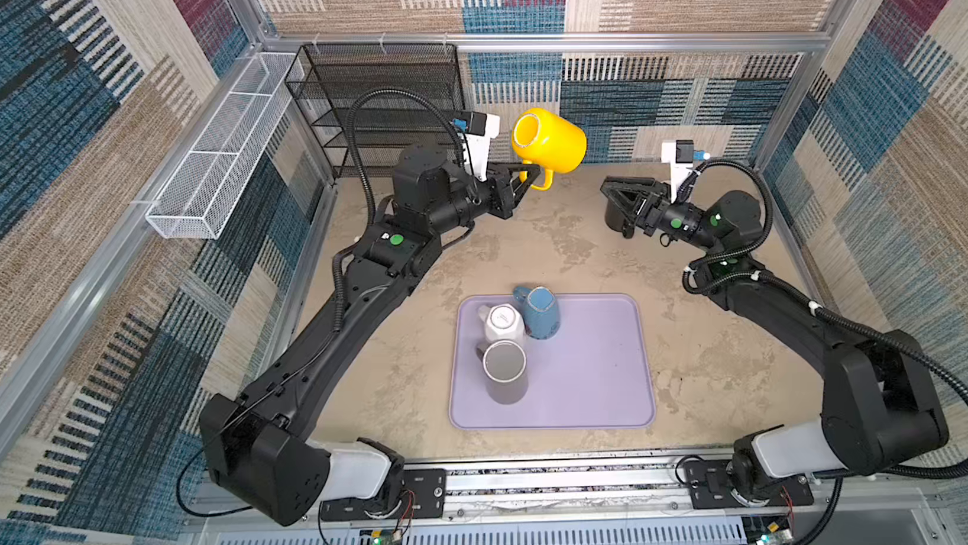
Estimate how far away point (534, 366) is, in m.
0.905
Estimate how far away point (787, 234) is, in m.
1.143
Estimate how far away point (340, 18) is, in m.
0.930
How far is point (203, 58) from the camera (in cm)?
80.3
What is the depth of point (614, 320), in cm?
93.7
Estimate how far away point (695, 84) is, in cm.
108.8
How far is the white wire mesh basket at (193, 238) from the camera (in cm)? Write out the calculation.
Endpoints: (167, 238), (219, 239)
Real span ~ 7.5 cm
Span in pixels = sqrt((219 - 167)**2 + (239 - 238)**2) = 52 px
Focal length ~ 450 px
Distance = focal length * real span / span in pixels = 450 * 7.5 / 52 = 64.9 cm
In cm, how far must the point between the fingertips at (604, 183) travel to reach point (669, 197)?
10.5
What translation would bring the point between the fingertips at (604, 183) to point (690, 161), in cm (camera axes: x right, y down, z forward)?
11.8, -2.9, -5.9
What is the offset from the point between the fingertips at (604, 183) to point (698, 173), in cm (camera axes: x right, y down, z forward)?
13.1, -1.2, -5.5
